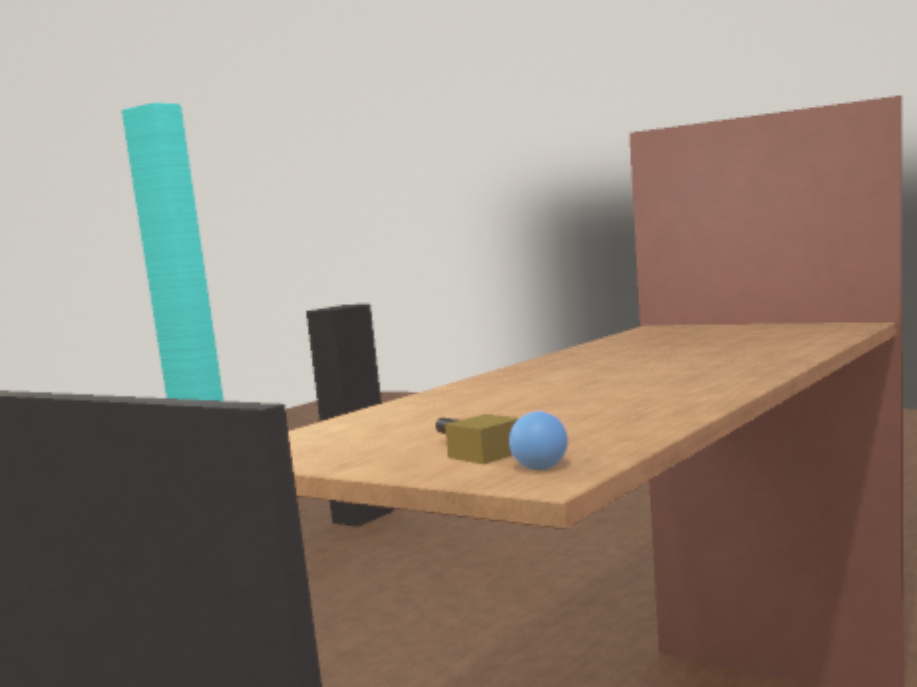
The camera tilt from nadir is 83°.
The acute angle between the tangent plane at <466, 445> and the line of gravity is 0°.
